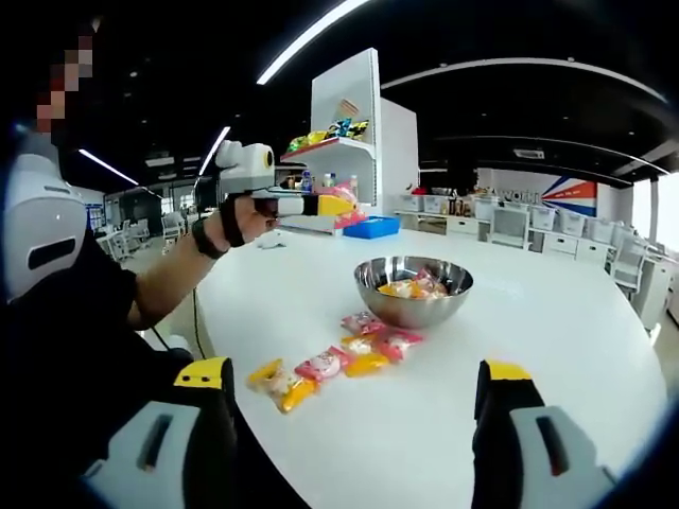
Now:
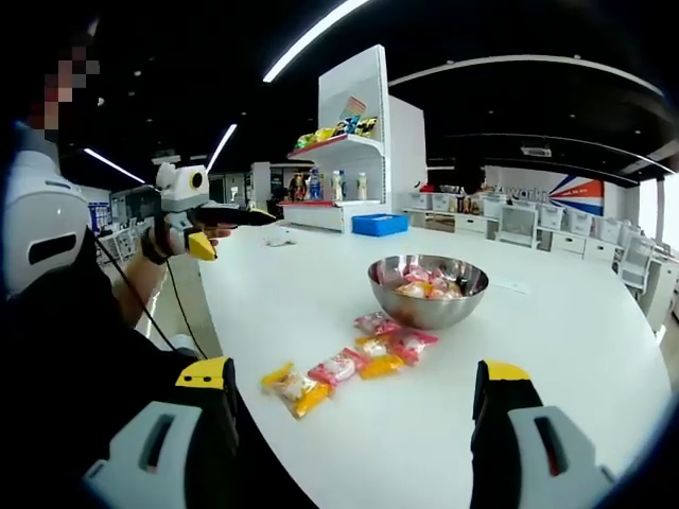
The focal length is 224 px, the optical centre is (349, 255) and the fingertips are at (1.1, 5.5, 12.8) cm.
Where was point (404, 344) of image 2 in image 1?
[389, 342]
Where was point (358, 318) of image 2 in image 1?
[344, 318]
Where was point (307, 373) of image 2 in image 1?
[294, 370]
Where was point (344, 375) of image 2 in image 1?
[330, 372]
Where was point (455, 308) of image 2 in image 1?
[440, 307]
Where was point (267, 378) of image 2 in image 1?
[255, 374]
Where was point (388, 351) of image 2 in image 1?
[373, 349]
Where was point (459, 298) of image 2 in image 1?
[444, 298]
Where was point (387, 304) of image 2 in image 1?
[373, 305]
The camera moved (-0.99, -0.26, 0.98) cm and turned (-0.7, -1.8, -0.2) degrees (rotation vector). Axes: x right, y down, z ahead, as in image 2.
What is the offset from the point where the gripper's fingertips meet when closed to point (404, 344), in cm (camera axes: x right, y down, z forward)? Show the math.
In image 1: (389, 342)
Lens distortion: small
Corrected for the turn = (389, 342) rotated by (0.7, 1.8, 0.2) degrees = (396, 340)
Parallax in x = 396 - 404 = -8 px, too small to triangulate
Depth by eye: about 28.1 cm
Right of the camera: about 7.5 cm
Down from the camera: about 12.0 cm
Offset = (right, down, depth) - fingertips = (7.5, 12.0, 28.1) - (1.1, 5.5, 12.8) = (6.4, 6.5, 15.3) cm
Between the fingers? no
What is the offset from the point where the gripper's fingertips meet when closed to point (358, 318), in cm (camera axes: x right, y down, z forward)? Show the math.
In image 1: (344, 318)
Lens distortion: small
Corrected for the turn = (344, 318) rotated by (0.7, 1.8, 0.2) degrees = (351, 315)
Parallax in x = 351 - 358 = -7 px, too small to triangulate
Depth by eye: about 36.3 cm
Right of the camera: about 1.4 cm
Down from the camera: about 10.5 cm
Offset = (right, down, depth) - fingertips = (1.4, 10.5, 36.3) - (1.1, 5.5, 12.8) = (0.3, 5.0, 23.5) cm
Between the fingers? no
